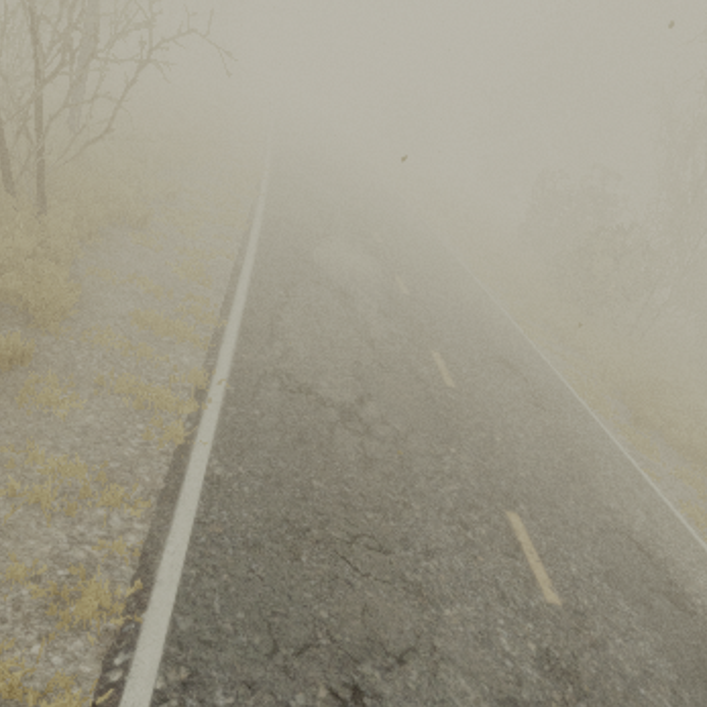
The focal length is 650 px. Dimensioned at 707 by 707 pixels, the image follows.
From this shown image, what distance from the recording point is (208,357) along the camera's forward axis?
340 inches

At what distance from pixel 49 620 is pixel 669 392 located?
611 inches

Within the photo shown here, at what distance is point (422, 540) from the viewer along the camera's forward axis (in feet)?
20.6

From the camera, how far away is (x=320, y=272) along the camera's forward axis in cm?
1429

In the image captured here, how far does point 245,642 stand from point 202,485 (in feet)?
6.05

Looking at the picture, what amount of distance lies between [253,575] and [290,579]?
31 centimetres

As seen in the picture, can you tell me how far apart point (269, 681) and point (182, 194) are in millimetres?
14500

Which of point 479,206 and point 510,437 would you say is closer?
point 510,437

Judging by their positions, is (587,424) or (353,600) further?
(587,424)

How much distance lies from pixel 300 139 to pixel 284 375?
33469 millimetres

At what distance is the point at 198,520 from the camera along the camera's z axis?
542cm

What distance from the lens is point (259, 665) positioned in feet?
13.8

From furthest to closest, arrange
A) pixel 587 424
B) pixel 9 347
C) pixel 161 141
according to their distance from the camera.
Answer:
1. pixel 161 141
2. pixel 587 424
3. pixel 9 347

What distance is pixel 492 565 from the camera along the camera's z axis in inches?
250

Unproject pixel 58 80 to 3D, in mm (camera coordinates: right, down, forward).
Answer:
(-9911, -8965, 23017)

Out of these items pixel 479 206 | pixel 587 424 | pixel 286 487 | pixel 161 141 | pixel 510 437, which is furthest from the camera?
pixel 479 206

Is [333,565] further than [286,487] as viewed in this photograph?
No

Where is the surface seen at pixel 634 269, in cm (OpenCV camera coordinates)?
(918, -259, 2196)

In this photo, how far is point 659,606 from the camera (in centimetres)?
693

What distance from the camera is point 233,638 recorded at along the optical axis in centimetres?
436

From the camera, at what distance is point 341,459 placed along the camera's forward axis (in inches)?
283
